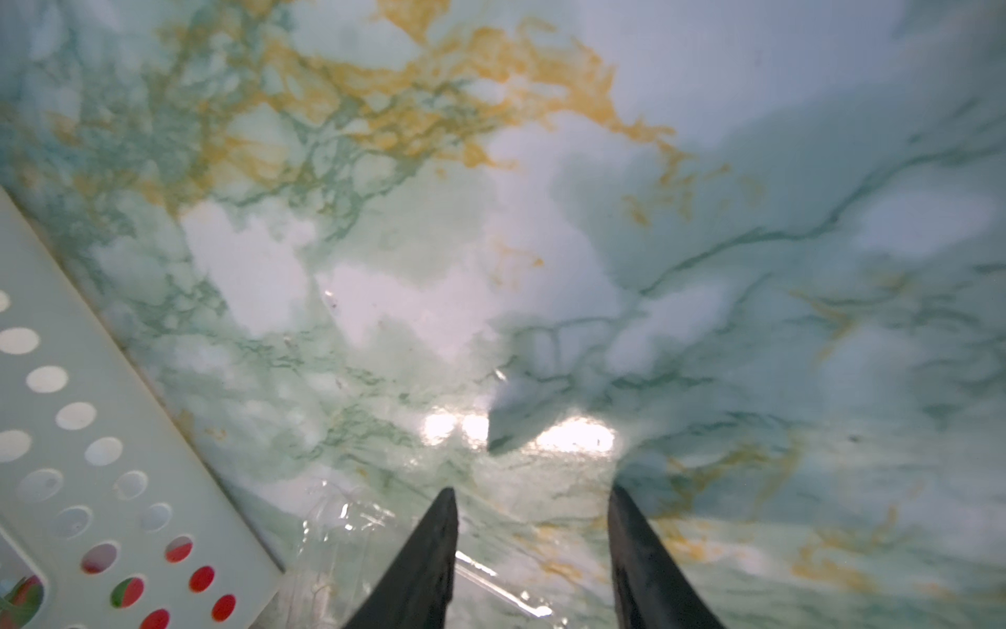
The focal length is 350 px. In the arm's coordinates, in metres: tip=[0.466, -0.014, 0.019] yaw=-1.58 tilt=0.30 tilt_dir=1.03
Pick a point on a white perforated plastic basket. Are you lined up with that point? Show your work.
White perforated plastic basket: at (117, 512)
Going straight down, the gripper lands at: (527, 485)
Error right in the picture ≈ -0.145 m
Error up in the picture ≈ -0.025 m
Picture right, in the arm's axes = (cos(yaw), sin(yaw)) = (cos(-1.58), sin(-1.58)) = (-0.009, -1.000)
Picture up, in the arm's axes = (-sin(yaw), cos(yaw)) = (1.000, -0.009)
Move = error right × picture right + error up × picture up = -0.145 × (-0.009, -1.000) + (-0.025) × (1.000, -0.009) = (-0.024, 0.145) m
New position = tip + move = (0.466, -0.014) + (-0.024, 0.145) = (0.442, 0.131) m
Distance to move = √((-0.024)² + 0.145²) = 0.147 m
Lined up (within 0.02 m)? 0.147 ≥ 0.02, so no
